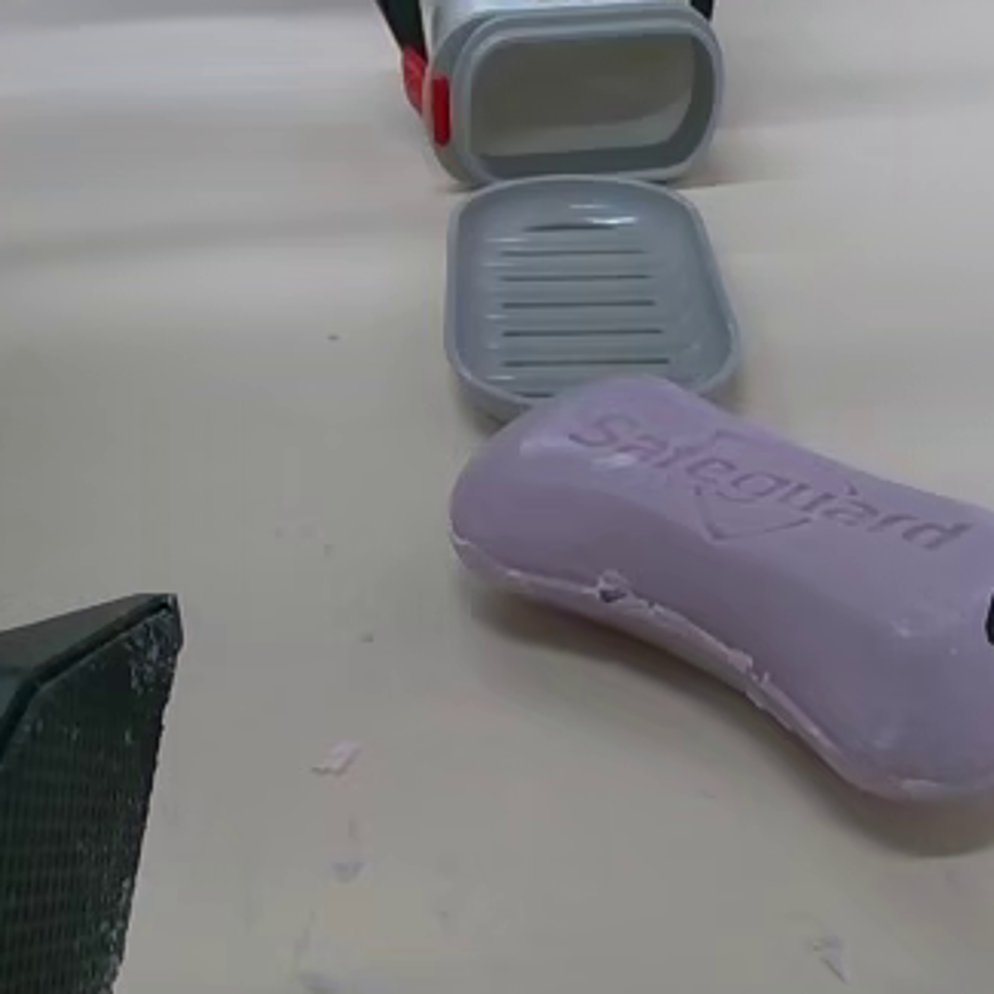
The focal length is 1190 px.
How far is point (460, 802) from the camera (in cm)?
15.9
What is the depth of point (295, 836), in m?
0.156
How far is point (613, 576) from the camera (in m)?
0.163
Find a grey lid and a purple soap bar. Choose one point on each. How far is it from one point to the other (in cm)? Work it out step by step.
Grey lid: pixel (582, 276), depth: about 24.7 cm
Purple soap bar: pixel (827, 588), depth: about 14.8 cm
Offset in the image plane: about 6.5 cm
Depth offset = 24.7 - 14.8 = 9.9 cm
Straight-line distance = sqrt(offset in the image plane^2 + depth offset^2) = sqrt(6.5^2 + 9.9^2) = 11.8 cm
